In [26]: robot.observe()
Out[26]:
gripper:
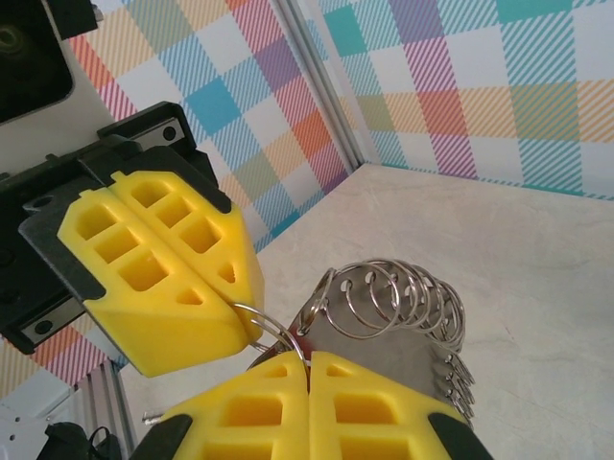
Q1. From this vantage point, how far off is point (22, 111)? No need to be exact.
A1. roughly 111 millimetres

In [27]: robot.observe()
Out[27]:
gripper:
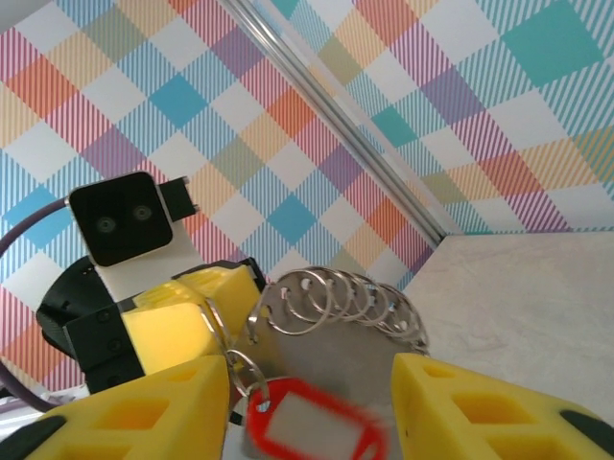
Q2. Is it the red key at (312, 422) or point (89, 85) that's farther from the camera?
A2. point (89, 85)

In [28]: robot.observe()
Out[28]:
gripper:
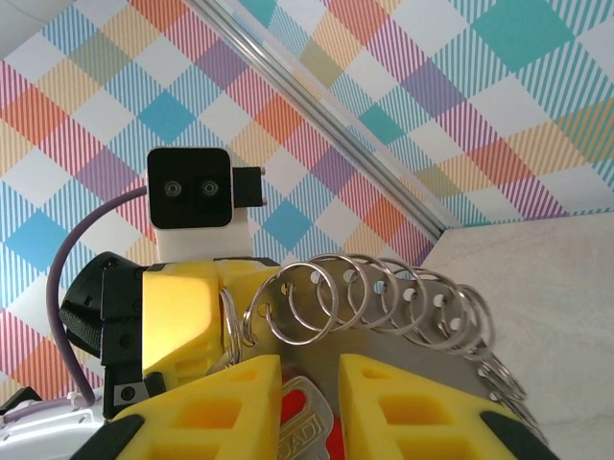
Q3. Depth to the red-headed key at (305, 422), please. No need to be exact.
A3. roughly 98 millimetres

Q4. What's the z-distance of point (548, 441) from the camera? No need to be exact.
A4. roughly 396 millimetres

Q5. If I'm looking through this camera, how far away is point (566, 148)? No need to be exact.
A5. roughly 540 millimetres

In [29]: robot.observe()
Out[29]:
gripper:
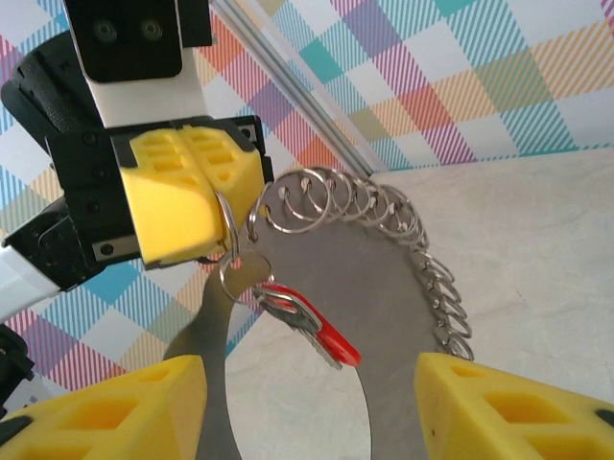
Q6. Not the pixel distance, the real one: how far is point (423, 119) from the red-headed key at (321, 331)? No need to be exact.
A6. roughly 685 millimetres

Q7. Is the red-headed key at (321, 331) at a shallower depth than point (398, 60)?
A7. yes

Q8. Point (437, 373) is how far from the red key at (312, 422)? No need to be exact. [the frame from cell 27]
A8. roughly 47 millimetres

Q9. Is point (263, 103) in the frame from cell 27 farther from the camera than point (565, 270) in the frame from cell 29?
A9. yes

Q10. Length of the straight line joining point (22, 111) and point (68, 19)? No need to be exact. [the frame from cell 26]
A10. roughly 30 millimetres

